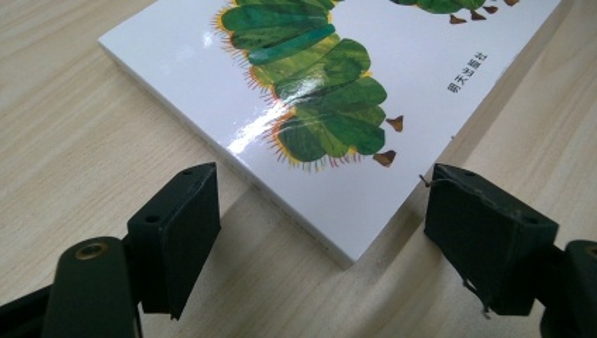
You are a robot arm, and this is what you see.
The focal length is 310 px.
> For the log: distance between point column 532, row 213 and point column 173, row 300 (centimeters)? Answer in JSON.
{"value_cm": 7.8}
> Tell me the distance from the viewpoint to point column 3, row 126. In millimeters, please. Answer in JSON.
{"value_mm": 123}
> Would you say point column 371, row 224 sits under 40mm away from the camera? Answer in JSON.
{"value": false}
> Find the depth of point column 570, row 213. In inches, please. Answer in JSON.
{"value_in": 4.2}
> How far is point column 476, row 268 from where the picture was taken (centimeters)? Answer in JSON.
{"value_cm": 7.3}
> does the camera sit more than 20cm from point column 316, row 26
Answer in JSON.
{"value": false}
